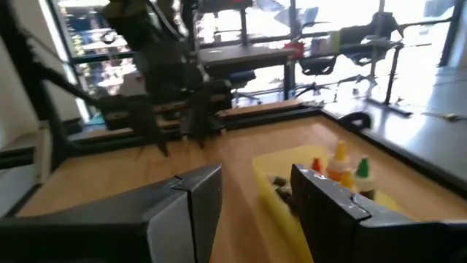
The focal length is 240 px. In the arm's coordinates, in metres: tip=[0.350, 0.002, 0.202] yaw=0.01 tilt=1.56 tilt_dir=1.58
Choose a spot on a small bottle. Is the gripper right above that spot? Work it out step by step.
Small bottle: at (338, 165)
Going straight down, the gripper lands: below the image
Error right in the image ≈ 0.111 m
Error up in the image ≈ 0.184 m
Image right, in the arm's axes = (cos(yaw), sin(yaw)) = (cos(0.01), sin(0.01)) = (1.000, 0.010)
Image up, in the arm's axes = (-sin(yaw), cos(yaw)) = (-0.010, 1.000)
Move = error right × image right + error up × image up = 0.111 × (1.000, 0.010) + 0.184 × (-0.010, 1.000) = (0.109, 0.185) m
New position = tip + move = (0.350, 0.002) + (0.109, 0.185) = (0.459, 0.187) m
Length of the move = √(0.109² + 0.185²) = 0.215 m
Lined up (within 0.02 m)? 0.215 ≥ 0.02, so no
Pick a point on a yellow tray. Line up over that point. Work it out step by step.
Yellow tray: at (273, 164)
Going straight down, the gripper lands: below the image
Error right in the image ≈ 0.034 m
Error up in the image ≈ 0.280 m
Image right, in the arm's axes = (cos(yaw), sin(yaw)) = (cos(0.01), sin(0.01)) = (1.000, 0.010)
Image up, in the arm's axes = (-sin(yaw), cos(yaw)) = (-0.010, 1.000)
Move = error right × image right + error up × image up = 0.034 × (1.000, 0.010) + 0.280 × (-0.010, 1.000) = (0.031, 0.280) m
New position = tip + move = (0.350, 0.002) + (0.031, 0.280) = (0.381, 0.282) m
Length of the move = √(0.031² + 0.280²) = 0.282 m
Lined up already (within 0.02 m)? 0.282 ≥ 0.02, so no
